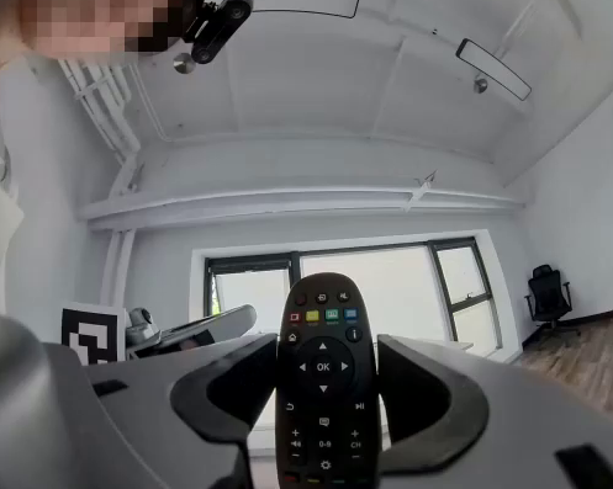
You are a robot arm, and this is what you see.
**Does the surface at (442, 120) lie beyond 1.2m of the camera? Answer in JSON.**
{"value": true}

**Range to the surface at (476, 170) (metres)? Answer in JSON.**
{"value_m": 2.10}

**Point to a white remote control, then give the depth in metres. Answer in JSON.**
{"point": null, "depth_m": null}

